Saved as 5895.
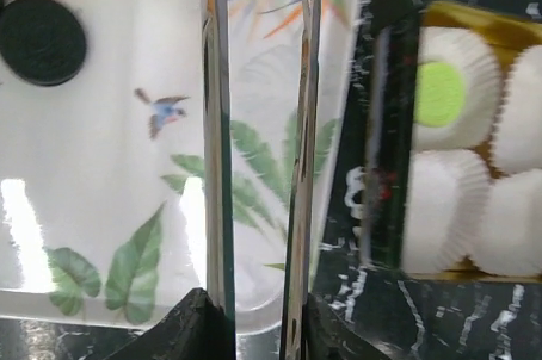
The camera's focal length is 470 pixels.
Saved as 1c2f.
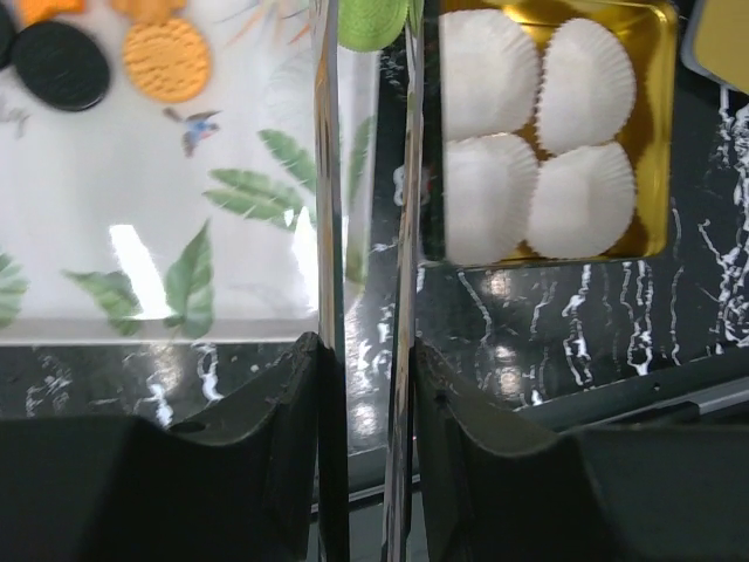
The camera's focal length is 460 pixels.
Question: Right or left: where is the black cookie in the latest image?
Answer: left

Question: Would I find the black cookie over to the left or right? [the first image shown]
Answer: left

